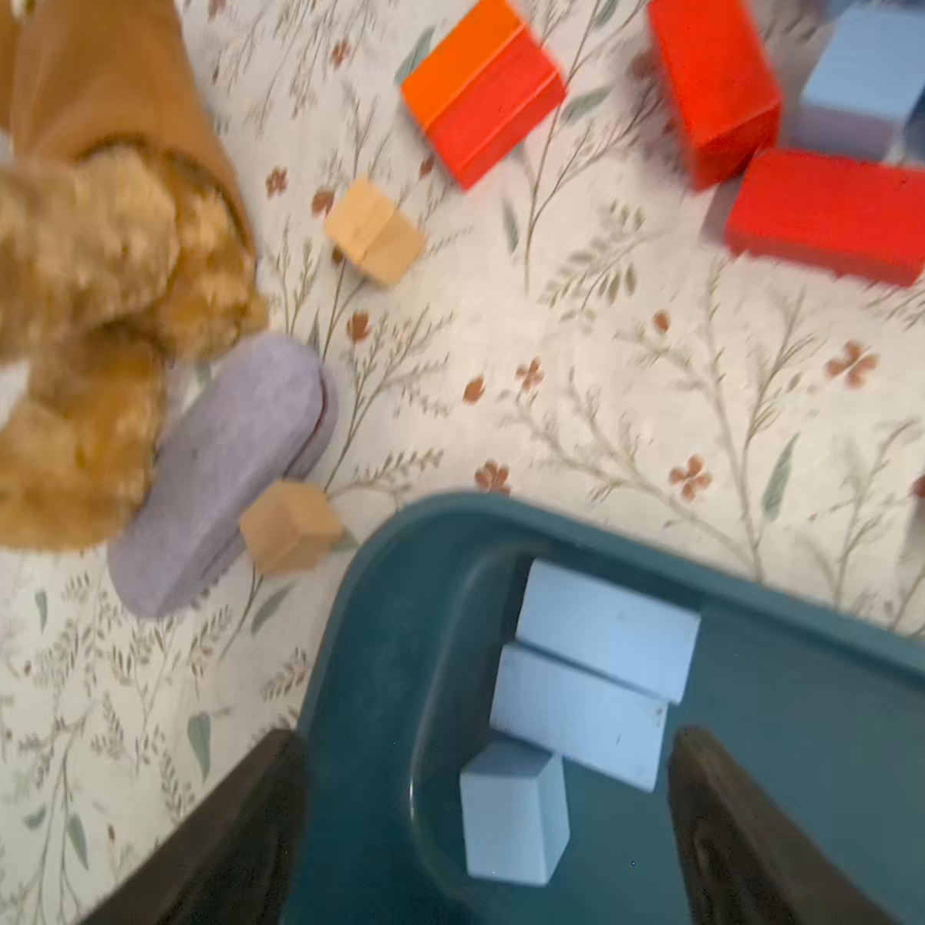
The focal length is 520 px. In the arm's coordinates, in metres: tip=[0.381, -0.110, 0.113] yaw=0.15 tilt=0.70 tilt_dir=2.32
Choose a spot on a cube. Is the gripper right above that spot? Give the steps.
Cube: pixel (512, 812)
Spot straight below the gripper: (616, 636)
Gap right in the picture: about -0.029 m
Gap up in the picture: about -0.049 m
Picture right, in the arm's axes = (cos(yaw), sin(yaw)) = (cos(0.15), sin(0.15)) = (0.989, 0.149)
Picture up, in the arm's axes = (-sin(yaw), cos(yaw)) = (-0.149, 0.989)
Move = gap right * picture right + gap up * picture up = -0.029 * (0.989, 0.149) + (-0.049) * (-0.149, 0.989) = (-0.021, -0.053) m
Target = tip + move = (0.381, -0.110) + (-0.021, -0.053) = (0.360, -0.163) m
Length of the move = sqrt((-0.021)^2 + (-0.053)^2) = 0.057 m
Lined up (within 0.02 m)? 0.057 >= 0.02, so no
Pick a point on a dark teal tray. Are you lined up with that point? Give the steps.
Dark teal tray: pixel (877, 721)
Spot straight below the gripper: (616, 636)
Gap right in the picture: about 0.077 m
Gap up in the picture: about -0.020 m
Picture right, in the arm's axes = (cos(yaw), sin(yaw)) = (cos(0.15), sin(0.15)) = (0.989, 0.149)
Picture up, in the arm's axes = (-sin(yaw), cos(yaw)) = (-0.149, 0.989)
Move = gap right * picture right + gap up * picture up = 0.077 * (0.989, 0.149) + (-0.020) * (-0.149, 0.989) = (0.079, -0.008) m
Target = tip + move = (0.381, -0.110) + (0.079, -0.008) = (0.460, -0.118) m
Length of the move = sqrt(0.079^2 + (-0.008)^2) = 0.079 m
Lined up (within 0.02 m)? 0.079 >= 0.02, so no
